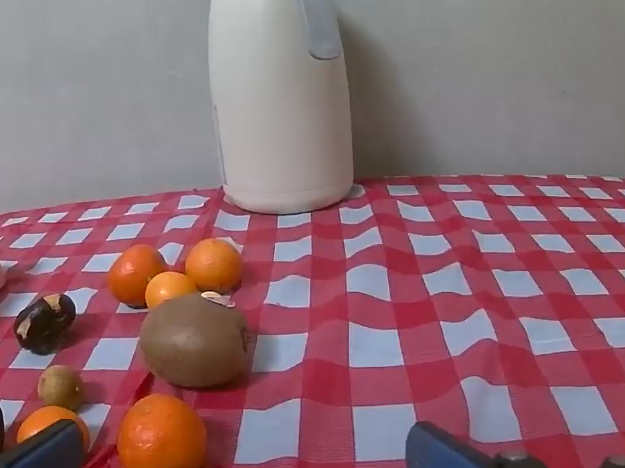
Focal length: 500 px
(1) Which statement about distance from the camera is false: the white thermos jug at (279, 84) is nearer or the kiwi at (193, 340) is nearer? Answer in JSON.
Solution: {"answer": "the white thermos jug is nearer"}
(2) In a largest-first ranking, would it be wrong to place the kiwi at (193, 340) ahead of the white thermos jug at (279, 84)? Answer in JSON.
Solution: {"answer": "yes"}
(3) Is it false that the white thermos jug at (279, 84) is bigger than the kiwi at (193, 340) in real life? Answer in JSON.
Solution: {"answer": "no"}
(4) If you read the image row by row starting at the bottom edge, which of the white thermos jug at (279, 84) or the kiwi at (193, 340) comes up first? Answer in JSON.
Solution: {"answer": "the kiwi"}
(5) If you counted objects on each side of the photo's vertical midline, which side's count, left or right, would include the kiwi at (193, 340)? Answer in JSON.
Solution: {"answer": "left"}
